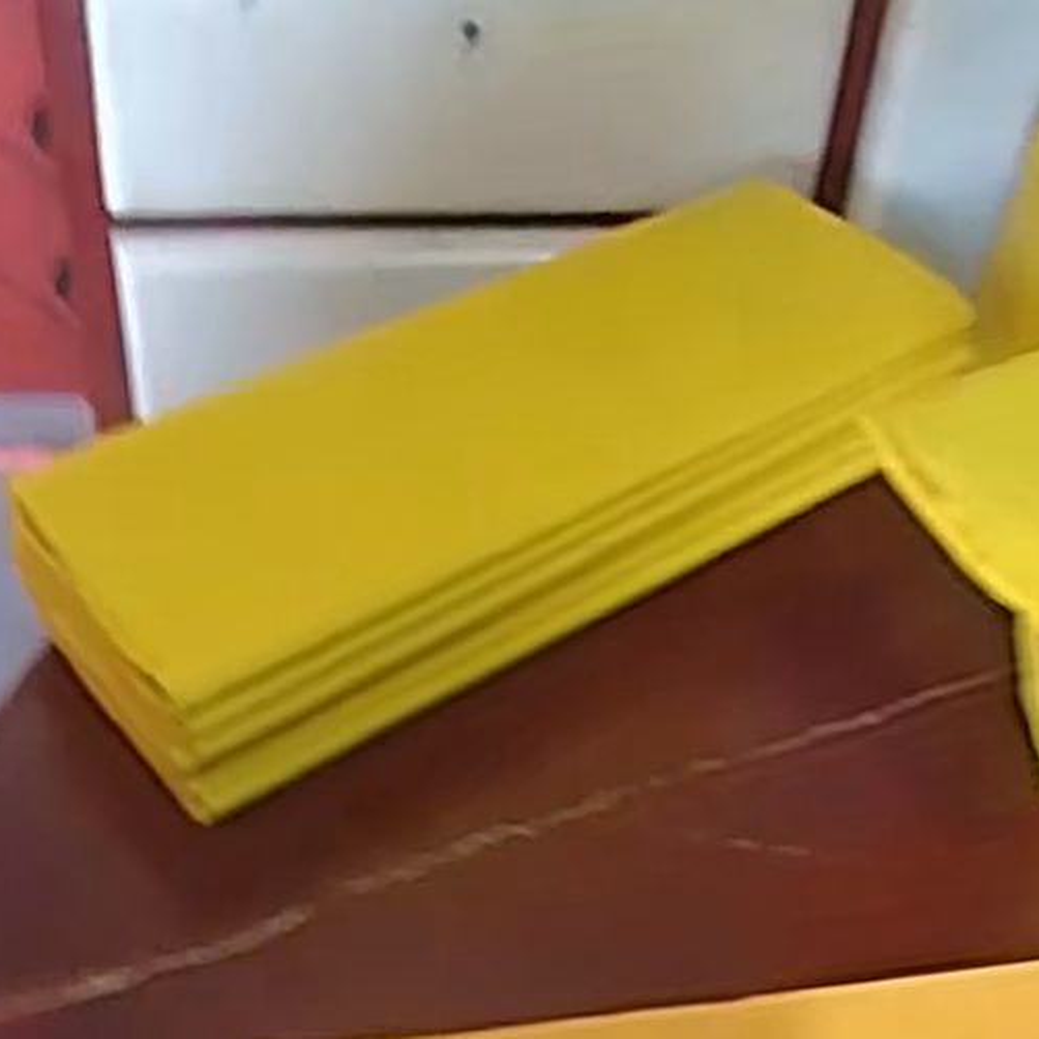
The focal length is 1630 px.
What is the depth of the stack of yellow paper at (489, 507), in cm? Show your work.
Edges: (80, 684), (903, 251)
True size ≈ 33.0 cm
Size in pixels = sqrt((903 - 80)^2 + (684 - 251)^2) = 930 px
Depth = focal length * true size / size in pixels = 1630 * 33.0 / 930 = 57.8 cm
